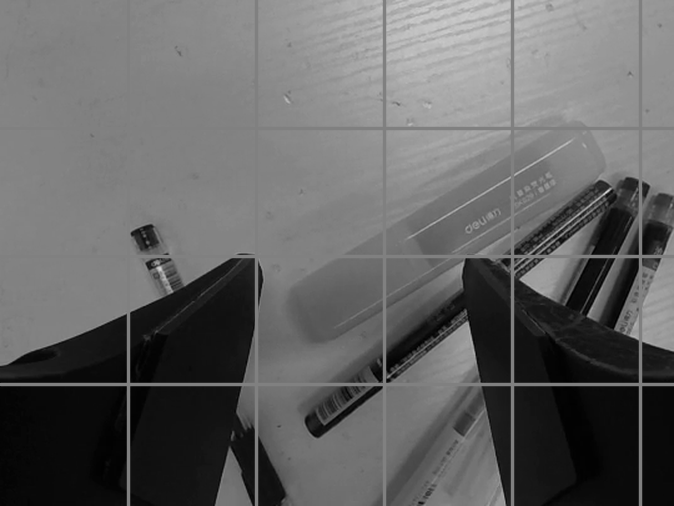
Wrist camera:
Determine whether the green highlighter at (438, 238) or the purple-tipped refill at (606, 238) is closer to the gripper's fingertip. the green highlighter
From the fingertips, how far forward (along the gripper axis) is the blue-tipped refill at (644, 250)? 0.8 inches
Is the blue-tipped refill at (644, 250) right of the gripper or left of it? right
